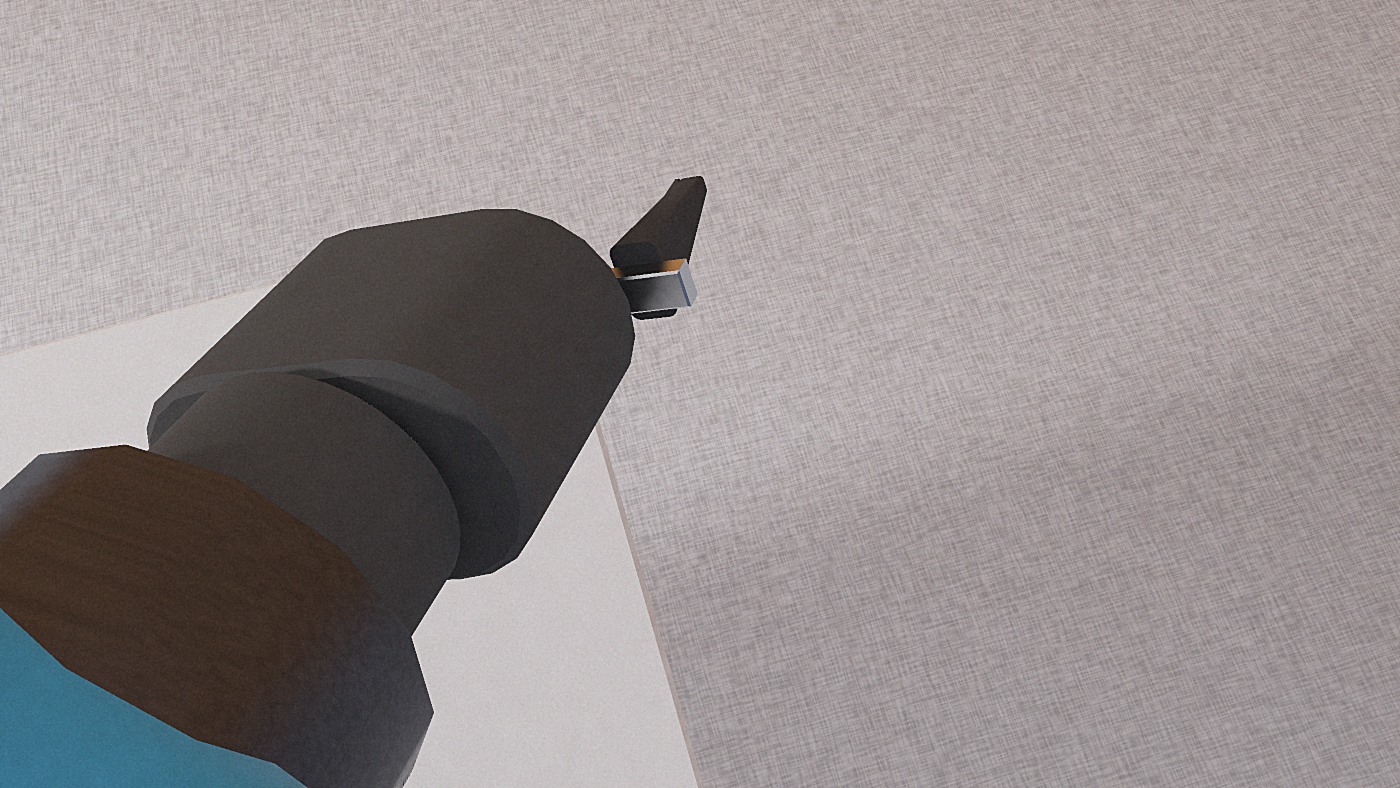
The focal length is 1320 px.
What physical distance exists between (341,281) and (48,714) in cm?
12.6

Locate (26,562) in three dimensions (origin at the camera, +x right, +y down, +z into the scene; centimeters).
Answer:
(-8.9, 2.2, 17.4)

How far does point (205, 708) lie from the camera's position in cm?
16.8

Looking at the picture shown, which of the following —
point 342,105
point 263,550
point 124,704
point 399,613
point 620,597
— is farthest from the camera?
point 342,105

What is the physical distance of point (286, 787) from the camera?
0.551 ft

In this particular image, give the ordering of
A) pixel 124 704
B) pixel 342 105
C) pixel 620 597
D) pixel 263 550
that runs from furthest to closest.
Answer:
1. pixel 342 105
2. pixel 620 597
3. pixel 263 550
4. pixel 124 704

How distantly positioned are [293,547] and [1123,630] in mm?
1072

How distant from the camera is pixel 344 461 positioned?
0.714ft

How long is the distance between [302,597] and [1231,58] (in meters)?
1.396

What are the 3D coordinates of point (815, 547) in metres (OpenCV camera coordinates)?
(0.104, 0.138, 1.186)

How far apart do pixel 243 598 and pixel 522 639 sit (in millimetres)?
265

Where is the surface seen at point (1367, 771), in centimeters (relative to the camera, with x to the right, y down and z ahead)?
(55.9, 31.6, 110.7)

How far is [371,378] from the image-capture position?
228 millimetres

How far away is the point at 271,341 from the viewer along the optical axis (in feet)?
0.810

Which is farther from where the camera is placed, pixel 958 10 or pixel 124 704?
pixel 958 10

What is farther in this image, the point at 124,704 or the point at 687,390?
the point at 687,390

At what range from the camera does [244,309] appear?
0.487 meters

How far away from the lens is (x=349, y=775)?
7.35 inches

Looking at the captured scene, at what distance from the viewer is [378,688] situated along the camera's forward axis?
193mm

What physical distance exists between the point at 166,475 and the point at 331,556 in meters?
0.026

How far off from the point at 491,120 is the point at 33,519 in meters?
1.224

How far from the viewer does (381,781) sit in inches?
7.71

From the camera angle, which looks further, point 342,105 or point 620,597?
point 342,105
